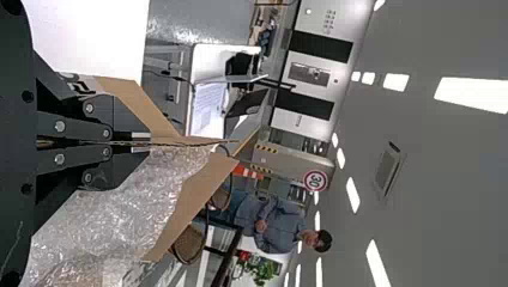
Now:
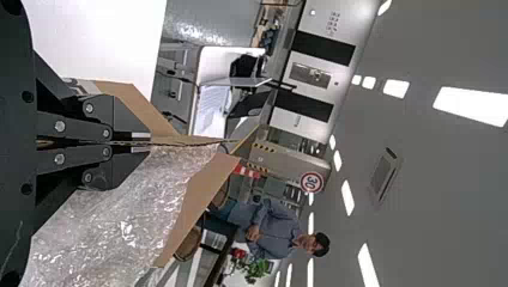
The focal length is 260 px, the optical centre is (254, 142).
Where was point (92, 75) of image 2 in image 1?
[74, 68]
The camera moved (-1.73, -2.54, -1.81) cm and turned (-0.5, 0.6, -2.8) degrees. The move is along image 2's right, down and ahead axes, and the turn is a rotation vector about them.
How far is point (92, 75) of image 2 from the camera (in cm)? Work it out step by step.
In image 1: (74, 68)
Lens distortion: small
Corrected for the turn = (74, 68) rotated by (0.5, -0.6, 2.8) degrees = (73, 56)
Disparity in x = 73 - 92 = -19 px
Pixels from centre = 73 - 254 = -181 px
Depth = (focal length × move right - pixels from centre × move ahead) / disparity = (260 × (-1.73) - (-181) × (-1.81)) / (-19) = (-449.8 - 327.61) / (-19) = -777.41 / (-19) = 40.9 cm
